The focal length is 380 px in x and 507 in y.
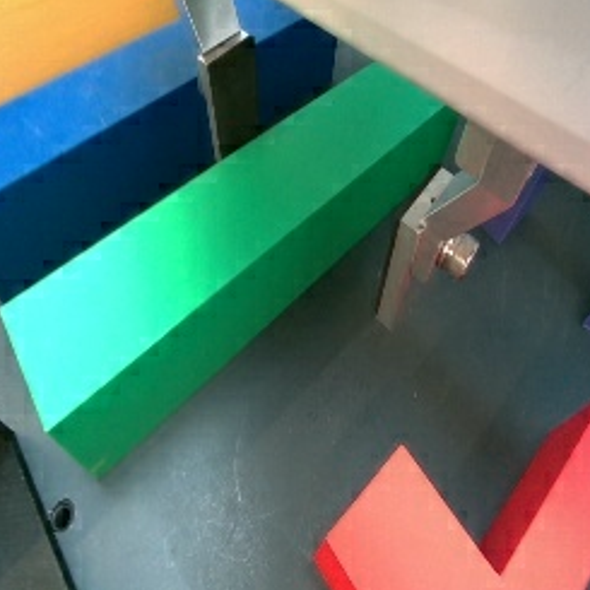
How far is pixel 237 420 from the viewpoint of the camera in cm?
13.8

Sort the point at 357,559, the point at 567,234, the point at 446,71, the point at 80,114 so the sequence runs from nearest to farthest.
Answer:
the point at 446,71
the point at 357,559
the point at 80,114
the point at 567,234

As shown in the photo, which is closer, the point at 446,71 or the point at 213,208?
the point at 446,71

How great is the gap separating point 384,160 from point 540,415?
3.82 inches

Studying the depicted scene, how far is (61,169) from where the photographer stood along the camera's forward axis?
14.2cm

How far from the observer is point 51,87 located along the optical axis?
0.511ft

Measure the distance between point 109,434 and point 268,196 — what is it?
0.080m

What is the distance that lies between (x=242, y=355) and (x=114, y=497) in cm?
5.8

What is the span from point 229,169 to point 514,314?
0.131 metres

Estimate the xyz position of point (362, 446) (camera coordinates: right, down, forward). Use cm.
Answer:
(2.5, 4.2, 13.7)

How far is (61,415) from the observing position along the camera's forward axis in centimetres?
9.7

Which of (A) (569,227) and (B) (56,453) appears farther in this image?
(A) (569,227)

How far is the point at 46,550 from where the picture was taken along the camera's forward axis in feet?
0.360

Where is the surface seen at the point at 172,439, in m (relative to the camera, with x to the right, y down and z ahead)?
(-0.044, 0.039, 0.133)

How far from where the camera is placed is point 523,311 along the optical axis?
0.551 feet

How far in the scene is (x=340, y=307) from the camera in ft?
0.534

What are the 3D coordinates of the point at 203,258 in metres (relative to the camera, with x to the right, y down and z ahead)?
(-0.030, -0.009, 0.123)

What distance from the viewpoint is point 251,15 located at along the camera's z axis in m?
0.191

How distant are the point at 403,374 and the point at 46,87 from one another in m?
0.173

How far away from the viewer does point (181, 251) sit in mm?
123

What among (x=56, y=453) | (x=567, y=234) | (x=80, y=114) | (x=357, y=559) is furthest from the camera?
(x=567, y=234)

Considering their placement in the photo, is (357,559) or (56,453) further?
(56,453)

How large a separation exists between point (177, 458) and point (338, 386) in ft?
0.206
